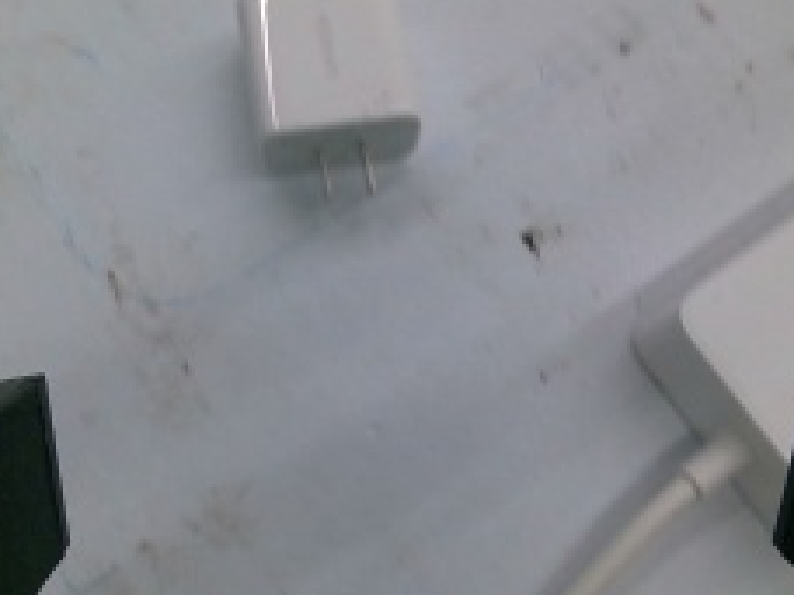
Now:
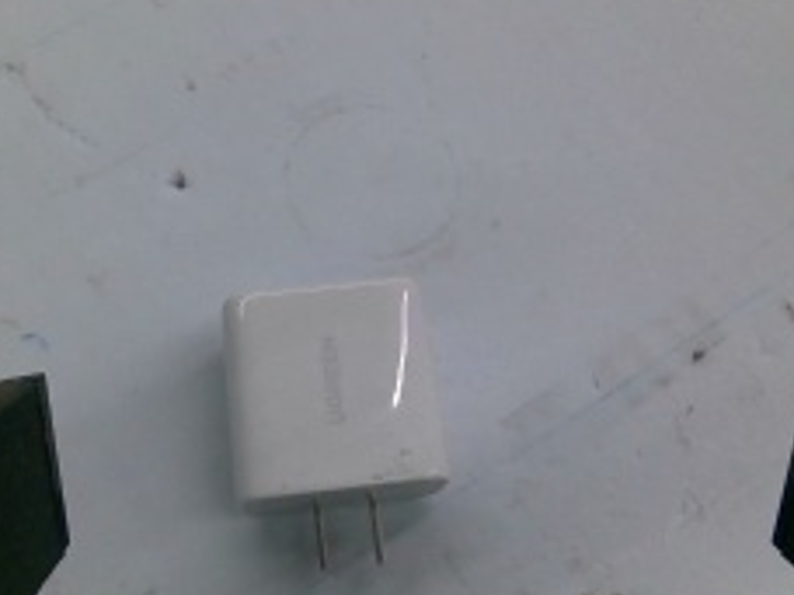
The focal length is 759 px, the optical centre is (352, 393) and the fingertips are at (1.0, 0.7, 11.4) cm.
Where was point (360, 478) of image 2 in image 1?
[350, 113]
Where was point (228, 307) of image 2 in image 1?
[240, 3]
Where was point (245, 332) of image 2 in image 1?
[257, 14]
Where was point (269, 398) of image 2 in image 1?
[279, 61]
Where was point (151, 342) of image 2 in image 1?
[179, 51]
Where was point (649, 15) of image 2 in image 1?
out of view
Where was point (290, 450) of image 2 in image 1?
[295, 97]
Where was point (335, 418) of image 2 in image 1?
[330, 73]
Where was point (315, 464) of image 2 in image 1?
[314, 106]
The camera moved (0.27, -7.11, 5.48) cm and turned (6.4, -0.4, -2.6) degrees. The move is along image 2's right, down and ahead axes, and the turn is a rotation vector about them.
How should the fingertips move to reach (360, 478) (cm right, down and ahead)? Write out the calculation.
Same point in image 1: (350, 113)
Lens distortion: small
Without the rotation = (350, 113) rotated by (-6.4, 0.4, 2.6) degrees = (366, 206)
Disparity in y = 206 - 478 = -272 px
Pixels from centre = 206 - 393 = -187 px
Depth = (focal length * move down - pixels from centre * move ahead) / disparity = (759 * (-7.11) - (-187) * 5.48) / (-272) = (-5396.49 - (-1024.76)) / (-272) = -4371.73 / (-272) = 16.1 cm
Right of the camera = (x - centre x) * depth / focal length = (360 - 352) * 16.1 / 759 = 0.2 cm
Down from the camera = (y - centre y) * depth / focal length = (478 - 393) * 16.1 / 759 = 1.8 cm
From the fingertips = (right, down, depth) - fingertips = (0.2, 1.8, 16.1) - (1.0, 0.7, 11.4) = (-0.8, 1.1, 4.7) cm
Between the fingers? no
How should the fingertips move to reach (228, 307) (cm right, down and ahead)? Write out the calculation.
Same point in image 1: (240, 3)
Lens distortion: small
Without the rotation = (240, 3) rotated by (-6.4, 0.4, 2.6) degrees = (266, 101)
Disparity in y = 101 - 307 = -206 px
Pixels from centre = 101 - 393 = -292 px
Depth = (focal length * move down - pixels from centre * move ahead) / disparity = (759 * (-7.11) - (-292) * 5.48) / (-206) = (-5396.49 - (-1600.16)) / (-206) = -3796.33 / (-206) = 18.4 cm
Right of the camera = (x - centre x) * depth / focal length = (228 - 352) * 18.4 / 759 = -3.0 cm
Down from the camera = (y - centre y) * depth / focal length = (307 - 393) * 18.4 / 759 = -2.1 cm
From the fingertips = (right, down, depth) - fingertips = (-3.0, -2.1, 18.4) - (1.0, 0.7, 11.4) = (-4.0, -2.8, 7.0) cm
Between the fingers? no
